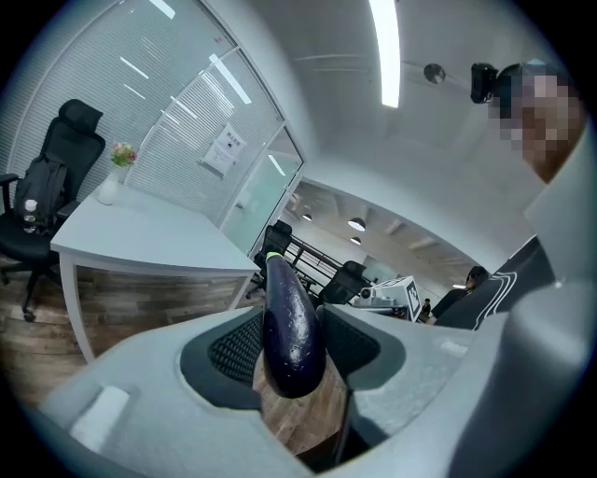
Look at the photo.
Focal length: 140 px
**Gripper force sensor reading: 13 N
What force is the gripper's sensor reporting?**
13 N

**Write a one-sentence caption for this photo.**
A gripper holds an eggplant in an office with a table and swivel chairs.

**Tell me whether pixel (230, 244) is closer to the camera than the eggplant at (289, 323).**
no

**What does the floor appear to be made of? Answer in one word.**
Wood

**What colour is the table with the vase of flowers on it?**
The table is white.

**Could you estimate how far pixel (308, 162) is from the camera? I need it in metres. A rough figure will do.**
2.6 m

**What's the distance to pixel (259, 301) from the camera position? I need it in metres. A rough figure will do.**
2.0 m

